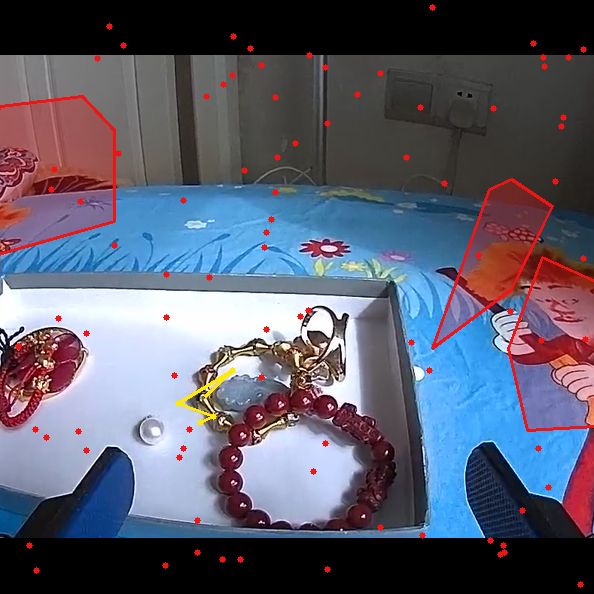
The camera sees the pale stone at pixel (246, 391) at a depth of 24.2 cm.
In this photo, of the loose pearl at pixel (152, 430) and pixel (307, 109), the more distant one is pixel (307, 109).
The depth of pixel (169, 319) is 30.2 cm.
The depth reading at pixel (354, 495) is 20.3 cm.
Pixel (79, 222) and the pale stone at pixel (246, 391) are 31.2 cm apart.
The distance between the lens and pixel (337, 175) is 84.5 cm.
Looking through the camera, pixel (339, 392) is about 25.7 cm away.
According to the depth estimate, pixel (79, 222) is 44.3 cm from the camera.
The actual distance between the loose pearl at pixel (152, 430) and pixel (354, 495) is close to 11.0 cm.
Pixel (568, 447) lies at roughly 22.0 cm from the camera.
